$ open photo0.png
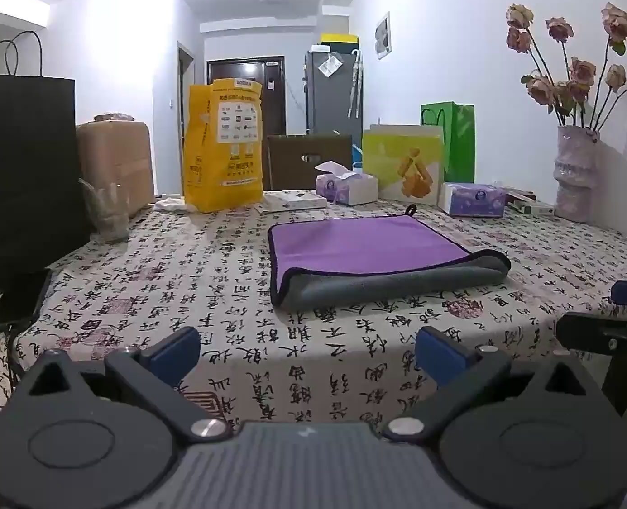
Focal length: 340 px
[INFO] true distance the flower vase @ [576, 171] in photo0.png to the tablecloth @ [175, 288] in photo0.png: 0.867 m.
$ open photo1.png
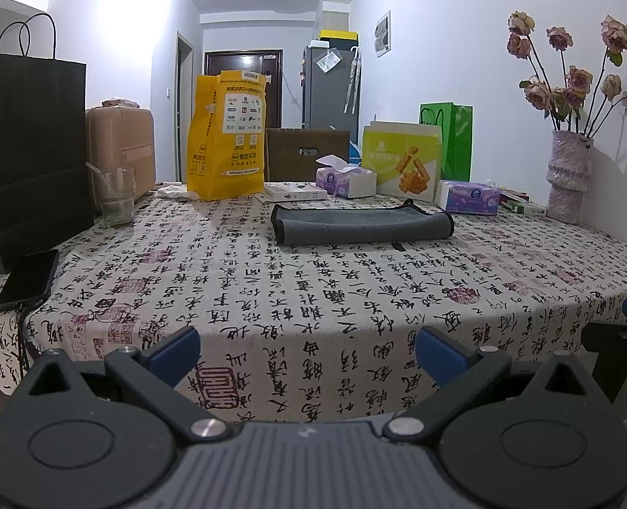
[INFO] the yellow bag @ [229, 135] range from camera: 0.712 m.
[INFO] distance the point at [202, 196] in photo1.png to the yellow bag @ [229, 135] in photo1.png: 0.159 m.
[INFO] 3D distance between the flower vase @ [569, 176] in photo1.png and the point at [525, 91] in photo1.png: 0.242 m.
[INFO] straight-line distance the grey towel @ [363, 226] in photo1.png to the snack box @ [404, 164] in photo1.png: 0.404 m.
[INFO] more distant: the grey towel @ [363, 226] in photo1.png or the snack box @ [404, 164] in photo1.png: The snack box.
